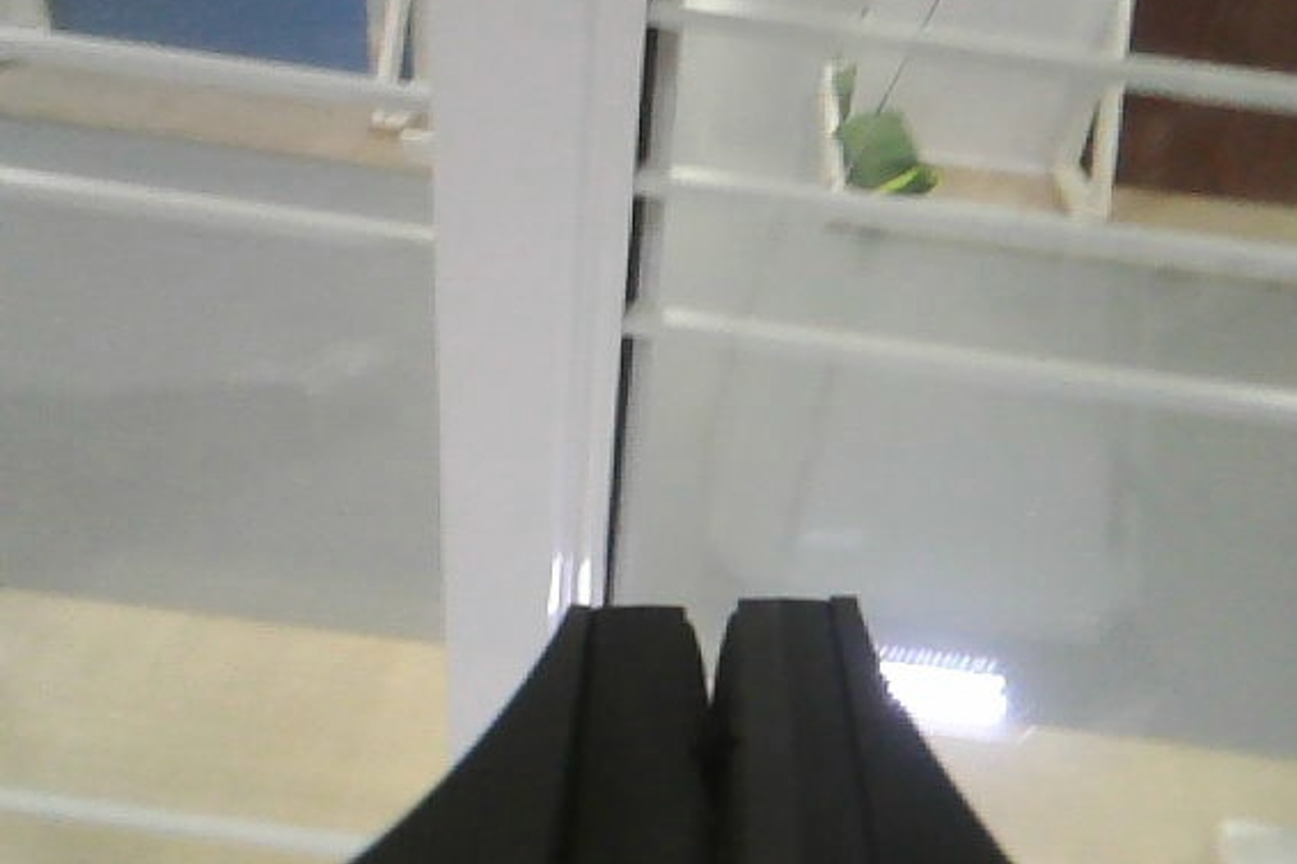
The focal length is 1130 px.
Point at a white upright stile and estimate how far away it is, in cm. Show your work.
Pixel: (530, 303)
Endpoints: (436, 324), (619, 324)
Size in pixels = 619 - 436 = 183 px
Real size ~ 7.8 cm
Distance from the camera = focal length * real size / size in pixels = 1130 * 7.8 / 183 = 48.2 cm
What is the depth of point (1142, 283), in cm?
46.3
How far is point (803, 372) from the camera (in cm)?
53.6
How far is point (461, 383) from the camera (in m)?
0.50
